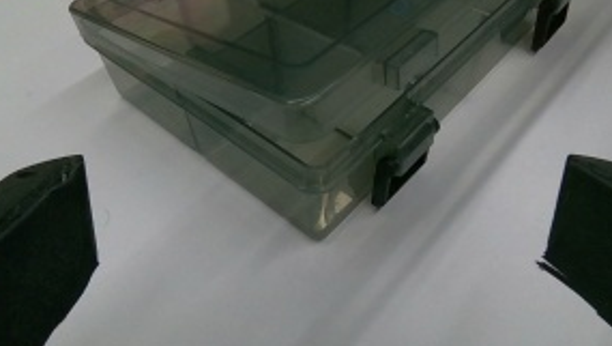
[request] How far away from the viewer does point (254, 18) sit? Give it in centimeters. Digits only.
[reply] 18.3
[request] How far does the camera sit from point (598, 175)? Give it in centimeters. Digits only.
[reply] 8.0
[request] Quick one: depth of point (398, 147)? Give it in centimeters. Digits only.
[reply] 14.8
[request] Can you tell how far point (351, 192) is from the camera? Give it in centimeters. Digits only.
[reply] 15.7
